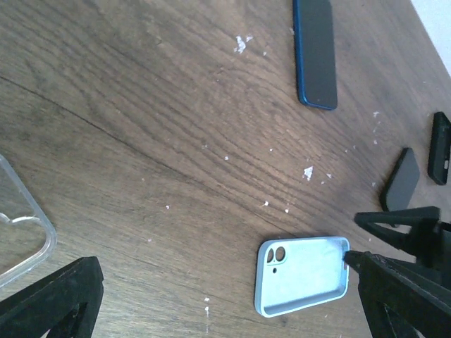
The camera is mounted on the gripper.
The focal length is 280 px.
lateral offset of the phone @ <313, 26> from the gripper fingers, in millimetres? 103 mm right
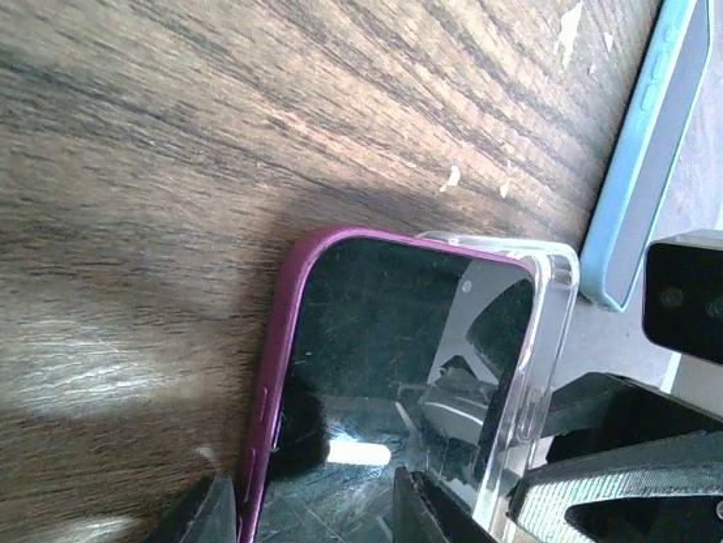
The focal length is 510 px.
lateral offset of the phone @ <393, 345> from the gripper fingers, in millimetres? 17 mm right
